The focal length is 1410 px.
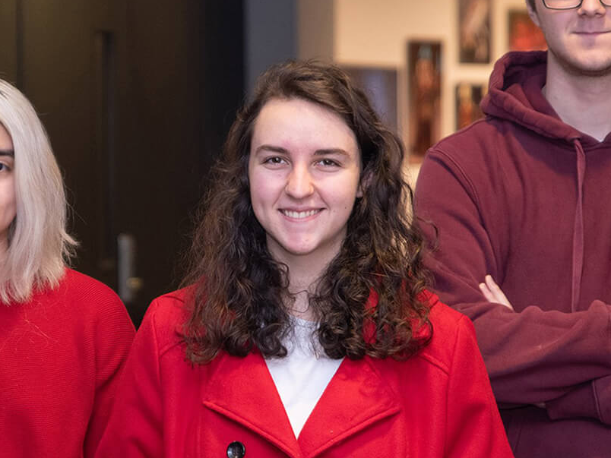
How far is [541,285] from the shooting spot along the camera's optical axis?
214 cm

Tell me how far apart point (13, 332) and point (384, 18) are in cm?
638

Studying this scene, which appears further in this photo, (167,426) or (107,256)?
(107,256)

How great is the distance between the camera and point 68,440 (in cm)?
208

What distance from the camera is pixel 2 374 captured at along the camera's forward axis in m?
2.07

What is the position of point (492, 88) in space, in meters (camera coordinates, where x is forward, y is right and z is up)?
(2.26, 0.30, 0.22)

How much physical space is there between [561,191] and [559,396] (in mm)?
317

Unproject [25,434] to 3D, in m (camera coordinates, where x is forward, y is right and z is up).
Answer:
(2.06, -0.41, -0.30)

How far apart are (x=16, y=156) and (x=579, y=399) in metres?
0.90

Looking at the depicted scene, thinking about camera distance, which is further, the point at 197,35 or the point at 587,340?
the point at 197,35

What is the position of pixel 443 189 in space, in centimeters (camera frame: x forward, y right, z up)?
(218, 21, 6)

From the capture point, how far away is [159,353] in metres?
1.87

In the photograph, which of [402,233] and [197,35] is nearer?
[402,233]

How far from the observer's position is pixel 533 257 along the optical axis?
2.15 meters

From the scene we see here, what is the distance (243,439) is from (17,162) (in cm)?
59

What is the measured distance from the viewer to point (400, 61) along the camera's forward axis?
8.34 metres

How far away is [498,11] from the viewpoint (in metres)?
8.98

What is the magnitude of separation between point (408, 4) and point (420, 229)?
259 inches

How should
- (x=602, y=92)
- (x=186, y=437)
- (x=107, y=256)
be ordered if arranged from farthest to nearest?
(x=107, y=256), (x=602, y=92), (x=186, y=437)

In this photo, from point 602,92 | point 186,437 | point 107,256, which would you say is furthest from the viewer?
point 107,256

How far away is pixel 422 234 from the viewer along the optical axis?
1.97m

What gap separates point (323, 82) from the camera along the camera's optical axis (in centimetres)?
184

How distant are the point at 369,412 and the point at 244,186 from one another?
0.36m
